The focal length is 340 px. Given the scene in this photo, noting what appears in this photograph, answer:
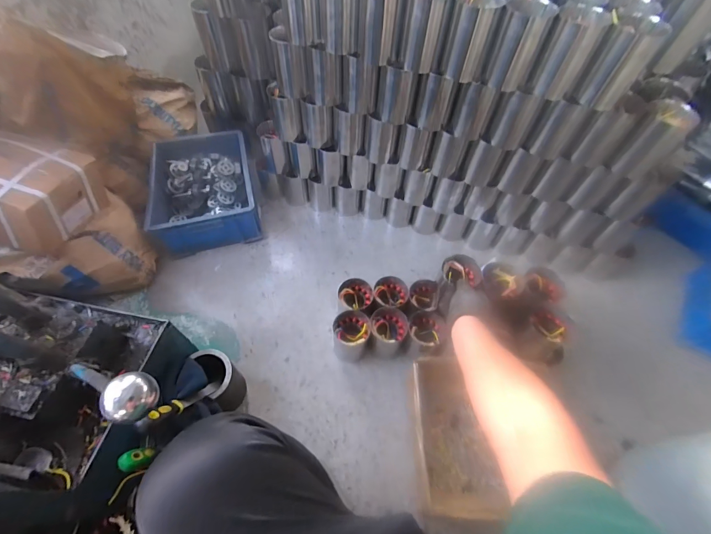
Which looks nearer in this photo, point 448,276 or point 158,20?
point 448,276

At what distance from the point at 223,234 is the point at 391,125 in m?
0.562

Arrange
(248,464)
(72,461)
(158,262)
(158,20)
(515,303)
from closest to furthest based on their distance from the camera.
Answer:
(248,464)
(72,461)
(515,303)
(158,262)
(158,20)

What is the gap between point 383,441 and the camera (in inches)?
31.25

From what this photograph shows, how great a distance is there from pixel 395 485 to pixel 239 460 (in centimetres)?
55.7

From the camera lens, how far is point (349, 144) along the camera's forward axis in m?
0.925

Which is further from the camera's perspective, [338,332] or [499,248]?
[499,248]

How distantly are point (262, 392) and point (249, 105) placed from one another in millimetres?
891

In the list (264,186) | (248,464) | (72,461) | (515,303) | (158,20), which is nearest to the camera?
(248,464)

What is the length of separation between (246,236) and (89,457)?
636 millimetres

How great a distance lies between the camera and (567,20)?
0.580 meters

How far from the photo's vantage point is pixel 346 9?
67.3cm

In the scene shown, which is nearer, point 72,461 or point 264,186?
point 72,461

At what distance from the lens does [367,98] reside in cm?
80.9

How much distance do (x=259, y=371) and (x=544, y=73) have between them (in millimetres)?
905

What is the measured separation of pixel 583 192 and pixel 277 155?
840mm

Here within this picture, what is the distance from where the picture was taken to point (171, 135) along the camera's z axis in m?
1.099

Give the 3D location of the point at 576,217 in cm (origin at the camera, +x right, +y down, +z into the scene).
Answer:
(59.7, -13.4, 90.7)

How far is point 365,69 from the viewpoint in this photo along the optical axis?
751 mm

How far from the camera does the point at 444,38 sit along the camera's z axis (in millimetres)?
656

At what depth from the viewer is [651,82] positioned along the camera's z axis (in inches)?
27.76

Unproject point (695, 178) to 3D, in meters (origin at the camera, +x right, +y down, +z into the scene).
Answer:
(1.009, -0.263, 0.996)

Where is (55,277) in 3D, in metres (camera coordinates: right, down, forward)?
(-0.716, 0.024, 0.802)
